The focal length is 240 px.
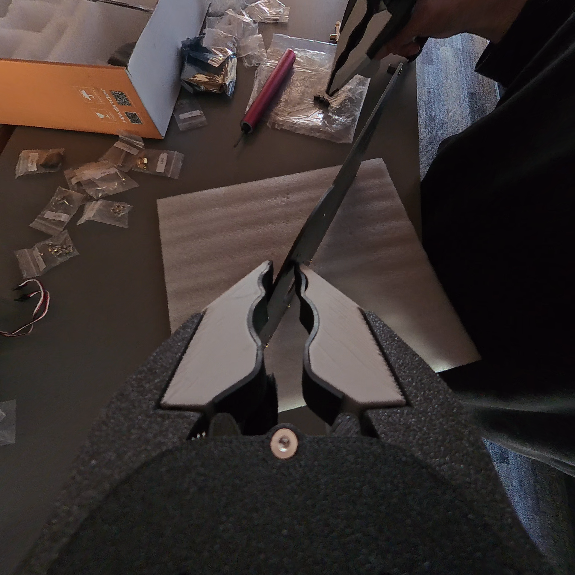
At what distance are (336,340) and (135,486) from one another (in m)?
0.062

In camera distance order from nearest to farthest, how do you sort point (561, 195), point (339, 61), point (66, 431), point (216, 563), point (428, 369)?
point (216, 563), point (428, 369), point (561, 195), point (66, 431), point (339, 61)

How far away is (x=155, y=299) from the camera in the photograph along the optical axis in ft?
0.916

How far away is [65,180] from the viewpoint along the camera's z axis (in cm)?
32.2

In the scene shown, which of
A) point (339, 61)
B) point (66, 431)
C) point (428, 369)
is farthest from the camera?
point (339, 61)

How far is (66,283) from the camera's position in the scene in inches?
11.11

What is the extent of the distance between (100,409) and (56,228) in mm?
227

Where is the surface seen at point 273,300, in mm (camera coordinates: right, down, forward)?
(-9, 8, 157)

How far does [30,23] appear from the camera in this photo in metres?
0.310

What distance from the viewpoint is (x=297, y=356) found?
0.262m

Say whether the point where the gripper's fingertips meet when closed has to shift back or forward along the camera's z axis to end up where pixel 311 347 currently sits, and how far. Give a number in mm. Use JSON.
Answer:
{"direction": "back", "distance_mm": 73}

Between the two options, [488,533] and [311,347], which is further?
[311,347]

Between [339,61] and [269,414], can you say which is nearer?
[269,414]

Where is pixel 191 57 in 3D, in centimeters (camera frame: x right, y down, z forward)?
(-14.0, -33.7, 35.3)

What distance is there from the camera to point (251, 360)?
7.5cm

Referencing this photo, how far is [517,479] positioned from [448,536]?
1.796 m

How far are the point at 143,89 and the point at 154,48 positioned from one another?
0.060 meters

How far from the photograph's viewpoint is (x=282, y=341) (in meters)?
0.266

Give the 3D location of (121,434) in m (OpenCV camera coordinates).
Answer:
(-0.039, 0.034, 0.057)

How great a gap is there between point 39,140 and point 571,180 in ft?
1.954

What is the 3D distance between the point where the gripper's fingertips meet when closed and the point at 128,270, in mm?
233

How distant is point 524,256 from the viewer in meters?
0.209

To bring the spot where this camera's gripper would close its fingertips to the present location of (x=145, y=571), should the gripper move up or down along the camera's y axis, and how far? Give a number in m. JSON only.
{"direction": "down", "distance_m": 0.057}

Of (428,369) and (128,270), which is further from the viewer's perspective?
(128,270)

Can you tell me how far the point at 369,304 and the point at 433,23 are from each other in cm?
36.5

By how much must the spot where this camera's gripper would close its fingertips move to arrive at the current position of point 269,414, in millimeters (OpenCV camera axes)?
(-19, 142, 90)

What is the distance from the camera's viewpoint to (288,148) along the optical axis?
0.343 meters
